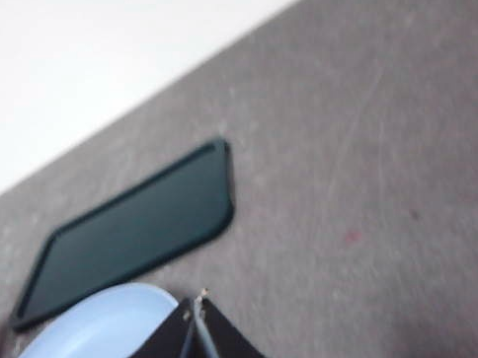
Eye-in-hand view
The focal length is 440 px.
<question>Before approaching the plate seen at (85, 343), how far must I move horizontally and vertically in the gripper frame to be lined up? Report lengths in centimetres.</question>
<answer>9.2 left, 15.6 down</answer>
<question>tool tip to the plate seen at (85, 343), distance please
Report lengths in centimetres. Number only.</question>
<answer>27.4</answer>
